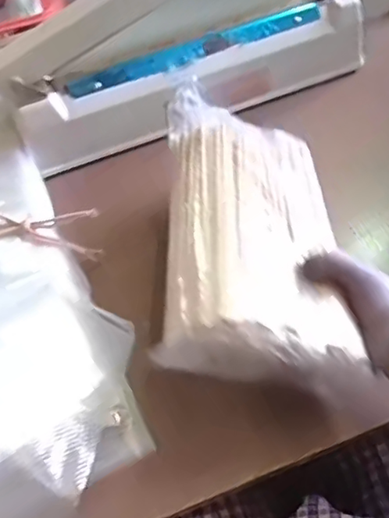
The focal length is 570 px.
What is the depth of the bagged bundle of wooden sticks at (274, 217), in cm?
49.6
